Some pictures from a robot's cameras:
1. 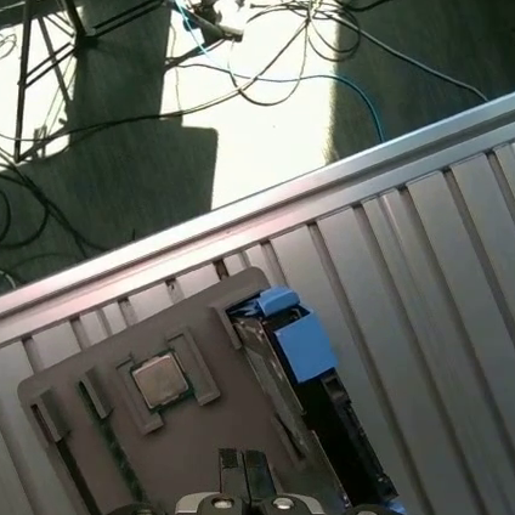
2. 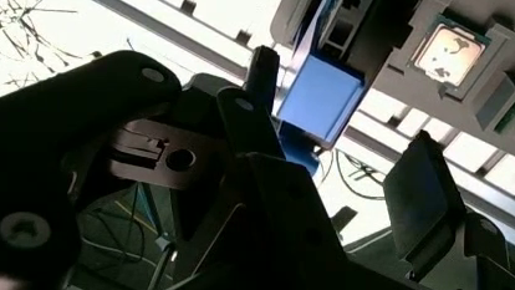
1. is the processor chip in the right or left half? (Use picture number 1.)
Left.
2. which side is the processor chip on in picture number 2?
Right.
